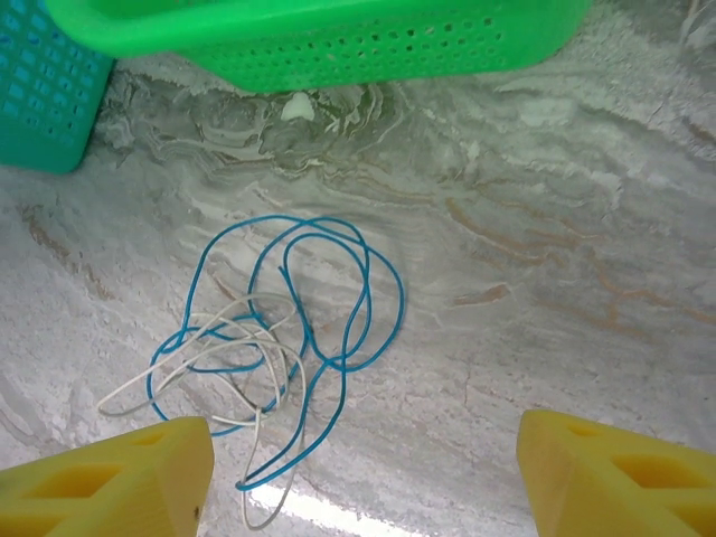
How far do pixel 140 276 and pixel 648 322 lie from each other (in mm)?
267

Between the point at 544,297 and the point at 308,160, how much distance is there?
14.0cm

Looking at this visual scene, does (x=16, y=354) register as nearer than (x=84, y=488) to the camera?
No

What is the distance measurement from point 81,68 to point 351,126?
7.34 inches

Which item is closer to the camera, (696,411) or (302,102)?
(696,411)

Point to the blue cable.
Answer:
[336, 285]

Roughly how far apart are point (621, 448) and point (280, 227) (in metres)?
0.196

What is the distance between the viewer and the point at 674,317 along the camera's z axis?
17.2 cm

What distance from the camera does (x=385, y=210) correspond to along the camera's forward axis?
22.1cm

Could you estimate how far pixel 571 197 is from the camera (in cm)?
19.3

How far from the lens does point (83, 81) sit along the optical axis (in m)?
0.284

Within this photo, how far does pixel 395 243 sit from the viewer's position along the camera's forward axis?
0.216m

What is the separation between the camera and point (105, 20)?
0.563ft

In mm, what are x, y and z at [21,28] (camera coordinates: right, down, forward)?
(-183, -130, 235)

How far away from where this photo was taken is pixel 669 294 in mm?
174

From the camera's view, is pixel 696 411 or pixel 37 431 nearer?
pixel 696 411

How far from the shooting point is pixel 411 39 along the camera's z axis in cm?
17.5

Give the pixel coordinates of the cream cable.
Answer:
(228, 382)

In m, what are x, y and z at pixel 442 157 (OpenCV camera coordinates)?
(0.041, -0.055, 0.216)
